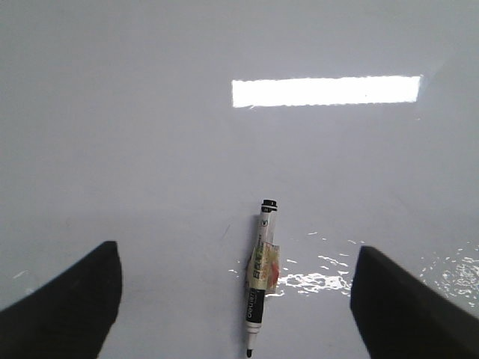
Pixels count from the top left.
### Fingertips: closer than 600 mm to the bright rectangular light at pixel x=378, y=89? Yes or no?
Yes

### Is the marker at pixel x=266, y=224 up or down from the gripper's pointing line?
It's down.

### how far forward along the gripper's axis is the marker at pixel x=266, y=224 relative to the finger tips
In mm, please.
203 mm more.

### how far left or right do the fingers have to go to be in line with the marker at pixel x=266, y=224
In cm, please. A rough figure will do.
It's 3 cm to the right.

